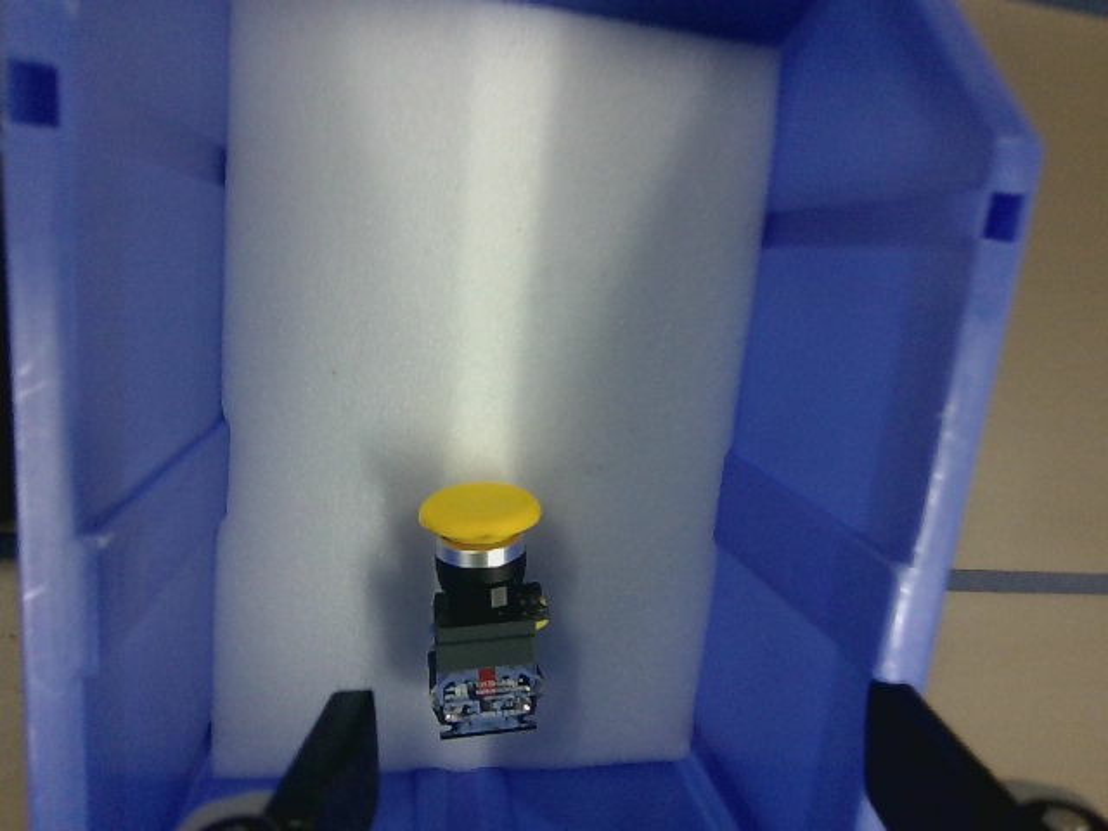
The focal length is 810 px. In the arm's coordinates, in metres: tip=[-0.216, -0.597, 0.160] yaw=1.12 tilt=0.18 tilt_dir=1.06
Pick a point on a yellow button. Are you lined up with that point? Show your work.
Yellow button: at (487, 515)
Going straight down, the gripper lands at: (527, 536)
Gap right in the image ≈ -0.016 m
Gap up in the image ≈ 0.015 m
Image right, in the arm's axes = (cos(yaw), sin(yaw)) = (cos(1.12), sin(1.12)) = (0.436, 0.900)
Image up, in the arm's axes = (-sin(yaw), cos(yaw)) = (-0.900, 0.436)
Move = gap right × image right + gap up × image up = -0.016 × (0.436, 0.900) + 0.015 × (-0.900, 0.436) = (-0.020, -0.008) m
Goal = tip + move = (-0.216, -0.597) + (-0.020, -0.008) = (-0.236, -0.605) m
Length of the move = √((-0.020)² + (-0.008)²) = 0.022 m
Lined up (within 0.02 m)? 0.022 ≥ 0.02, so no
